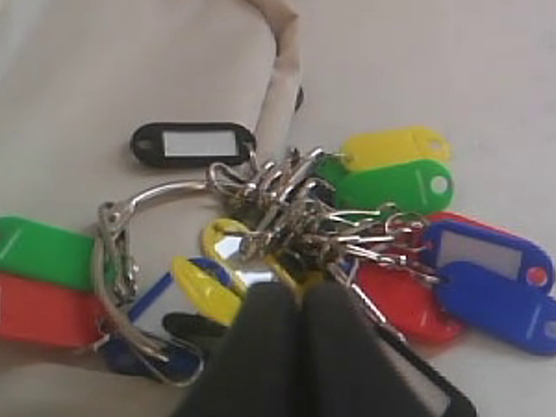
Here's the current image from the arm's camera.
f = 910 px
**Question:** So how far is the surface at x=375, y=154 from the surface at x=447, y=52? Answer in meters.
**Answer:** The distance is about 0.101 meters.

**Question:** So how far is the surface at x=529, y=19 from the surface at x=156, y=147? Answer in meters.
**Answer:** The distance is about 0.219 meters.

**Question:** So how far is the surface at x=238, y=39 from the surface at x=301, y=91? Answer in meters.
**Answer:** The distance is about 0.038 meters.

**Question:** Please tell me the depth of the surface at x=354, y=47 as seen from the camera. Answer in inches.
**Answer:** Maybe 17.7 inches.

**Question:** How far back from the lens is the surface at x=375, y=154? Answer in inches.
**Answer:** It's about 14.5 inches away.

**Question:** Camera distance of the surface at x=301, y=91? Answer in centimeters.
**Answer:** Around 42.0 centimeters.

